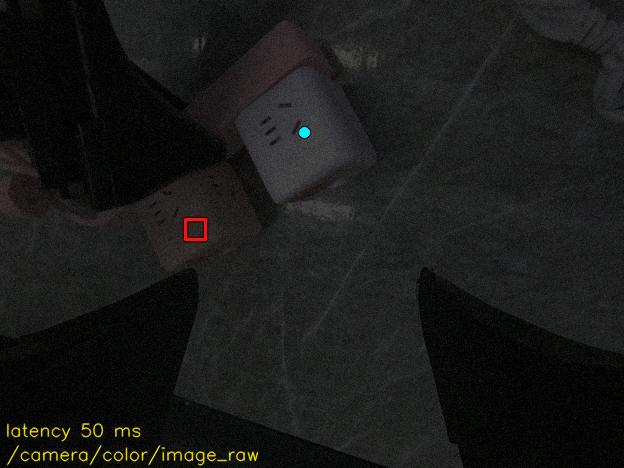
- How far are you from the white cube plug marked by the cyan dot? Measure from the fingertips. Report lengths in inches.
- Roughly 3.5 inches.
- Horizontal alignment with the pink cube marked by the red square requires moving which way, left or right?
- Should be left.
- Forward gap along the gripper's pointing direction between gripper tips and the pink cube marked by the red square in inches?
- 2.9 inches along the approach axis.
